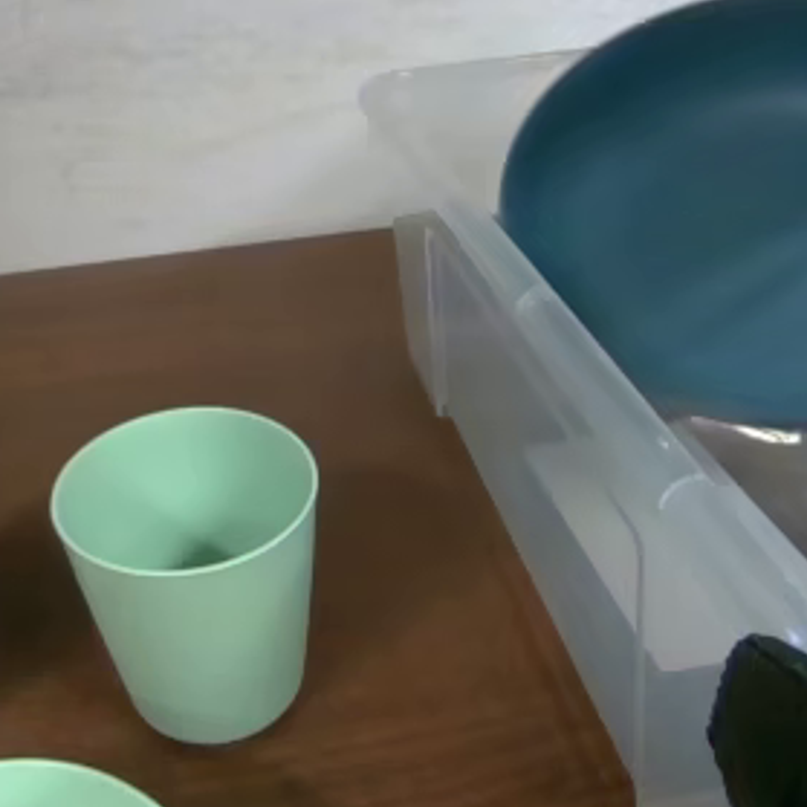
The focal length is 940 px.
To grasp the mint-green cup at (189, 490), what opening width is needed (cm)?
=> ~6.5 cm
